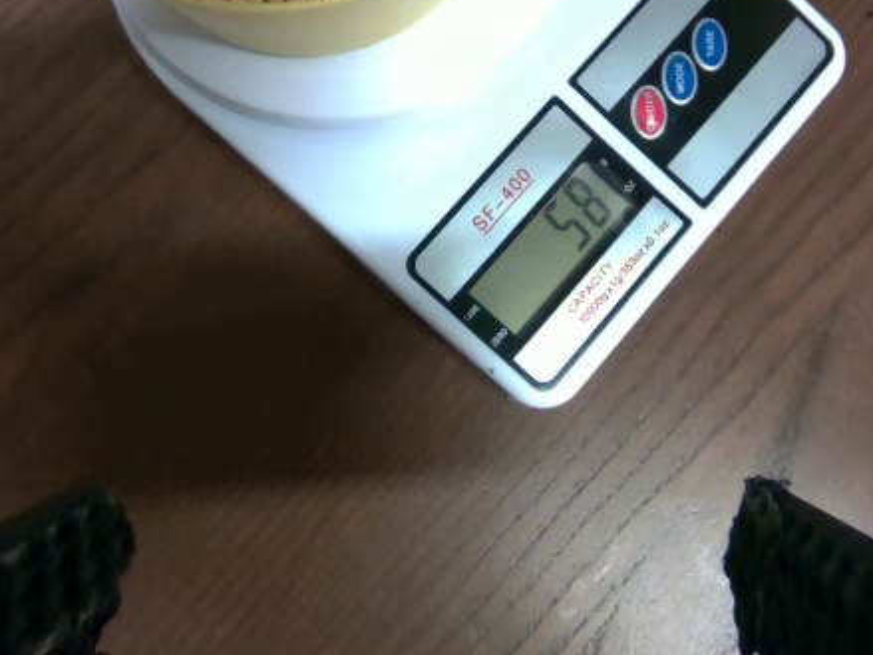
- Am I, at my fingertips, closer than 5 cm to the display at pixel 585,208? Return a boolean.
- False
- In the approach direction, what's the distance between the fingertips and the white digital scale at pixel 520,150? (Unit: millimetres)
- 112 mm ahead.
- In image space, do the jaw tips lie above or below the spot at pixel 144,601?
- The jaw tips appear above the spot at pixel 144,601 in the camera image.
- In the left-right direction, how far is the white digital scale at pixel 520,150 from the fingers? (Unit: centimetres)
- From here, 2.4 cm to the right.
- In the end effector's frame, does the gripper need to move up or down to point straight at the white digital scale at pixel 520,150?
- The gripper should go up.
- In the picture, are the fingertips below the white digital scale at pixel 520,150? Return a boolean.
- True.
